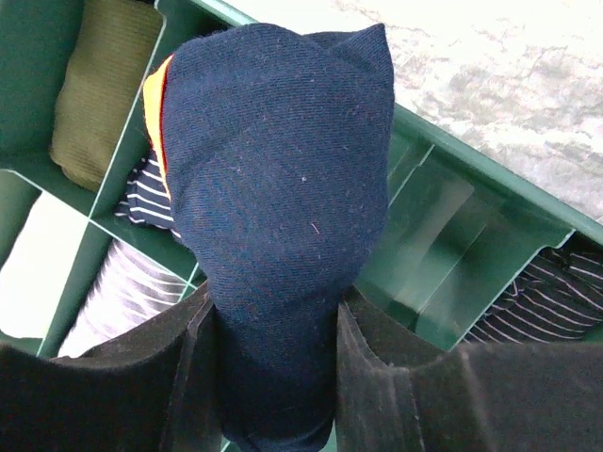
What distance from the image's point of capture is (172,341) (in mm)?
77

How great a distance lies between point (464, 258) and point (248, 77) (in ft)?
0.61

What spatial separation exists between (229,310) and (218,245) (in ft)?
0.06

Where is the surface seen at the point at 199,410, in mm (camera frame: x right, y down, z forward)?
(-22, 40, 88)

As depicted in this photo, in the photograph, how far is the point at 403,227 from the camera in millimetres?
240

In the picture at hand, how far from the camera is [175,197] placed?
0.328 feet

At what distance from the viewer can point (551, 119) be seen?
209 mm

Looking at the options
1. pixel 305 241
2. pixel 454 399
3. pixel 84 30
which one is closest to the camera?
pixel 454 399

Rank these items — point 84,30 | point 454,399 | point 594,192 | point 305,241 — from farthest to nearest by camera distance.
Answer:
point 594,192 > point 84,30 > point 305,241 > point 454,399

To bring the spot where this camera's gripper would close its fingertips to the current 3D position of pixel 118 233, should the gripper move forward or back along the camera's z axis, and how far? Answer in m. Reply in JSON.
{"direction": "forward", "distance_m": 0.054}

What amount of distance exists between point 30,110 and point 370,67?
18.2 cm

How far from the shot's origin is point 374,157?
3.89 inches

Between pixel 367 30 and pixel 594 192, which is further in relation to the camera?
pixel 594 192

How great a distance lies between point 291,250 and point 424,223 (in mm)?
160

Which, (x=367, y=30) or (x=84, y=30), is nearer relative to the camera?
(x=367, y=30)

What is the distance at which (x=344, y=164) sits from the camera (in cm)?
9.6

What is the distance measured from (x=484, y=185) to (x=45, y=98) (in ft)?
0.76

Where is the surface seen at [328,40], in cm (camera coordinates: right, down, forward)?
(0.7, -4.9, 10.8)

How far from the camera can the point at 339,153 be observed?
0.10 m

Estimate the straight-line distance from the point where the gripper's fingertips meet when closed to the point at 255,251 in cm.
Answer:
5.6

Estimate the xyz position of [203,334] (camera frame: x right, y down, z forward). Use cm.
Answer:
(-2.2, 2.5, 9.3)

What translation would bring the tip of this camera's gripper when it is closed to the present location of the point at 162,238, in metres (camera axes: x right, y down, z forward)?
(-0.066, -0.011, 0.064)

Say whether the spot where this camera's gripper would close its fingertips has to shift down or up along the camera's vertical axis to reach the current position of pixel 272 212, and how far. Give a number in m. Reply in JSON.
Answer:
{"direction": "up", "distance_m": 0.021}

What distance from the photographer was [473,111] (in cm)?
21.5

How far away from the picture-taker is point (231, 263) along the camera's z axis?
9.7 centimetres

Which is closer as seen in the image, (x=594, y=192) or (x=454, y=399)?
(x=454, y=399)

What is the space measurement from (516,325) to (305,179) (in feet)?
0.65
